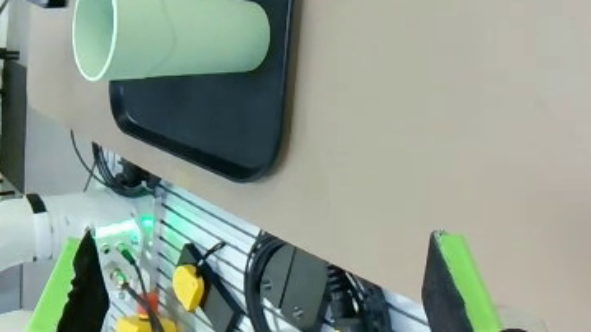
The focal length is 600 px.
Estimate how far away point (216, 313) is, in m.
0.84
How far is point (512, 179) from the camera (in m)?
0.35
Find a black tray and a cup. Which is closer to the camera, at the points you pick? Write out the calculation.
Black tray: at (219, 122), depth: about 59.9 cm
Cup: at (139, 28), depth: about 44.2 cm
Compare the depths: 44.2 < 59.9
Closer: cup
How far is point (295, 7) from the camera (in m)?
0.51
